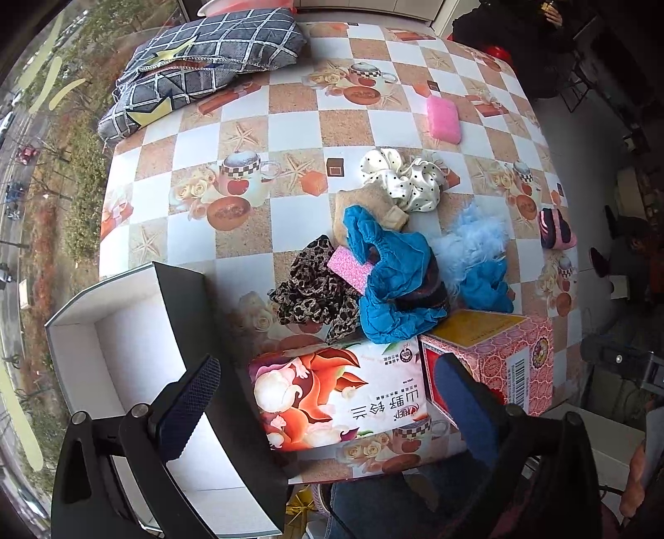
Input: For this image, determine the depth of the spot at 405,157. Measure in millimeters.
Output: Approximately 281 millimeters.
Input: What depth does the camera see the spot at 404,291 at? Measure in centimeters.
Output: 19.1 centimeters or so.
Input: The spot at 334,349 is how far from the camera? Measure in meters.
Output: About 0.212 meters from the camera.
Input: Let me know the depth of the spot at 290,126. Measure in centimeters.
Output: Roughly 27.5 centimeters.
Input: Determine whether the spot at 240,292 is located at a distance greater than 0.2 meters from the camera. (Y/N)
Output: Y.
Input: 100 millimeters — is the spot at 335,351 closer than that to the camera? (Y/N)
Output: N.
